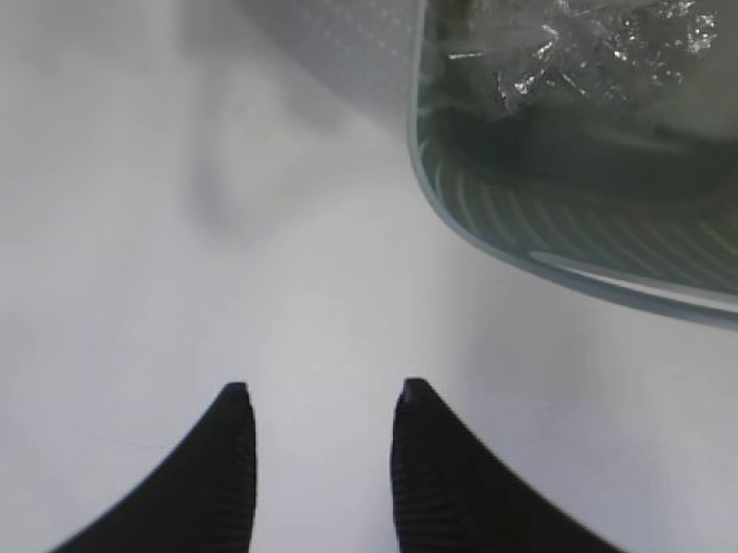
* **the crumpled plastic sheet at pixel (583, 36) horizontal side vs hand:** Right.
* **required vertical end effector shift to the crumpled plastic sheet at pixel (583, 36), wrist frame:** Up 5.5 cm.
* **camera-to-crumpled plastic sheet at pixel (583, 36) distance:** 20.5 cm.
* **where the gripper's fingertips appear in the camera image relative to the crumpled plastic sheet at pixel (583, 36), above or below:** Below.
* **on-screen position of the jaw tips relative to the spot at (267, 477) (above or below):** Above.
